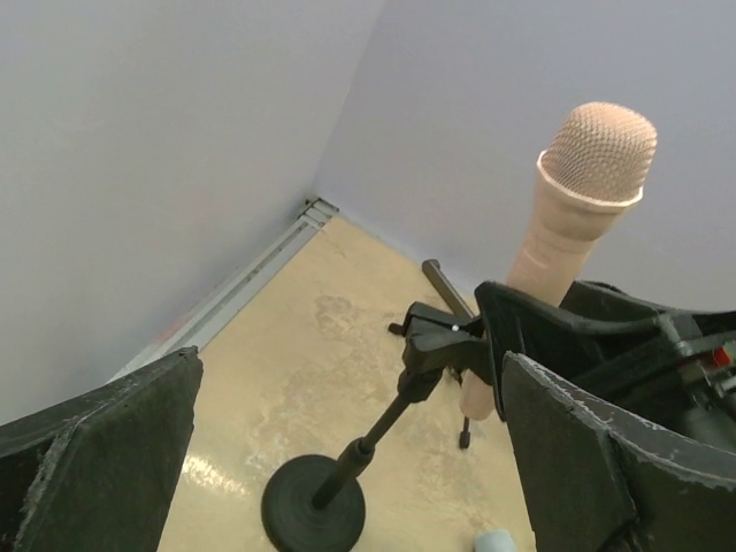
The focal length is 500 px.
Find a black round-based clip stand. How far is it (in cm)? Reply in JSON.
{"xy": [305, 528], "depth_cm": 48.5}
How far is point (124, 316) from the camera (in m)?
0.519
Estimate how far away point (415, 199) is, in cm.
83.0
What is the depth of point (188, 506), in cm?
47.0
